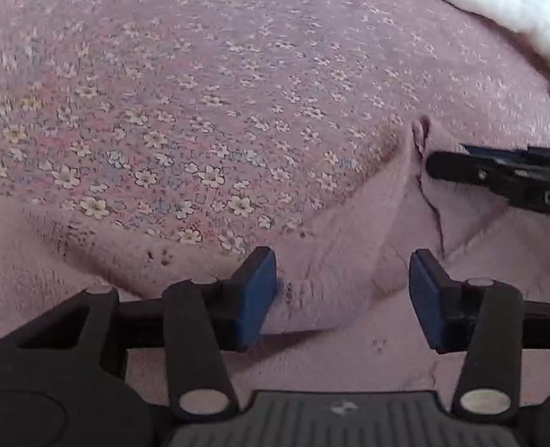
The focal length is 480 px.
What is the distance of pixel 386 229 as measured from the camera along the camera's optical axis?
241mm

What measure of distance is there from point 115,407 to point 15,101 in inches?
7.28

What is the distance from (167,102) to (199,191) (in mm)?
60

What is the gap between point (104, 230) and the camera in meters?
0.17

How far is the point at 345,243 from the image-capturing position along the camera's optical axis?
223 mm

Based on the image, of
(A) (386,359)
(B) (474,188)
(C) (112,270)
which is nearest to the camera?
(C) (112,270)

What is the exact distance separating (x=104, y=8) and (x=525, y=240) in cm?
31.4

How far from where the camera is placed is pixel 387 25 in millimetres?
414

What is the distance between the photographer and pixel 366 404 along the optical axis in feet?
0.21

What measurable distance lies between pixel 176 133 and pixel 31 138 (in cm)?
7.3

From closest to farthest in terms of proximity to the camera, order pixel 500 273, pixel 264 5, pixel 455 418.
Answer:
pixel 455 418 → pixel 500 273 → pixel 264 5

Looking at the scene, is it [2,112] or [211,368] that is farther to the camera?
[2,112]

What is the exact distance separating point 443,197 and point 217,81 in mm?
155

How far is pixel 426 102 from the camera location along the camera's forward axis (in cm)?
35.3

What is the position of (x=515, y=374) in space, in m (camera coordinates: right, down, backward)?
(0.037, 0.025, -0.066)

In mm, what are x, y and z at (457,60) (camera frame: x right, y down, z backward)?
(181, -161, -431)

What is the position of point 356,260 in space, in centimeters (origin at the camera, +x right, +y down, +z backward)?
(3.7, 1.7, -21.6)

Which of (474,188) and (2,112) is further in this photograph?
(474,188)

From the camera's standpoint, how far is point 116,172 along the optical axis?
0.20m

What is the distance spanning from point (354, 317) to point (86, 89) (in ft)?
0.55

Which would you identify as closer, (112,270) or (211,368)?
(211,368)

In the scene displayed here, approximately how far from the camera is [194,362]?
3.04 inches

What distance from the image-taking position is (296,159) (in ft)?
0.84
